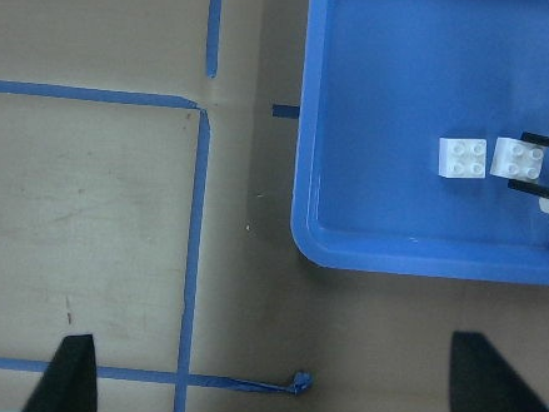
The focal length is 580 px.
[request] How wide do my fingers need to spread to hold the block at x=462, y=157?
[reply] To grasp the block at x=462, y=157, the gripper must open about 37 millimeters.
